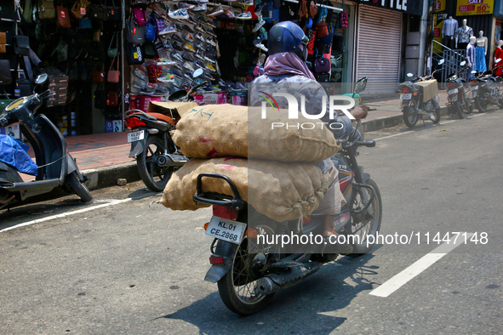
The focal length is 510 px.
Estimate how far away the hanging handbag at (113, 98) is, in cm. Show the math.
Endpoints: (112, 91), (112, 106)
True size: about 29.4 cm
Apparent size = 106 - 91 = 15 px
Distance from the camera = focal length * true size / apparent size = 510 * 29.4 / 15 = 999.6 cm
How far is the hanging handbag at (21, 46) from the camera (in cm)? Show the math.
Endpoints: (22, 35), (22, 55)
True size: about 31.6 cm
Apparent size = 55 - 35 = 20 px
Distance from the camera = focal length * true size / apparent size = 510 * 31.6 / 20 = 805.8 cm
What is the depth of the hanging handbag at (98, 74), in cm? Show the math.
Endpoints: (97, 63), (97, 82)
True size: about 36.8 cm
Apparent size = 82 - 63 = 19 px
Distance from the camera = focal length * true size / apparent size = 510 * 36.8 / 19 = 987.8 cm
